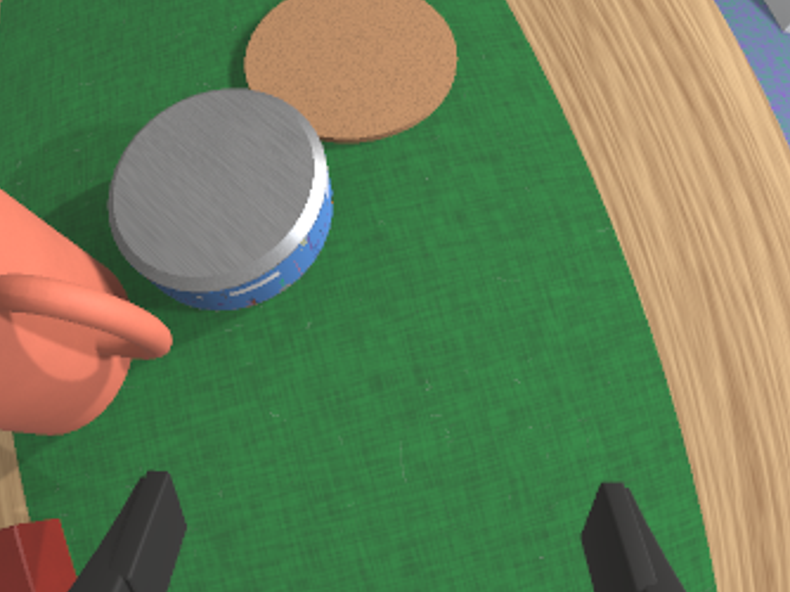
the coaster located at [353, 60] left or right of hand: Left.
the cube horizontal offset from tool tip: 5.3 in left.
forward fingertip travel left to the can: 4.1 in.
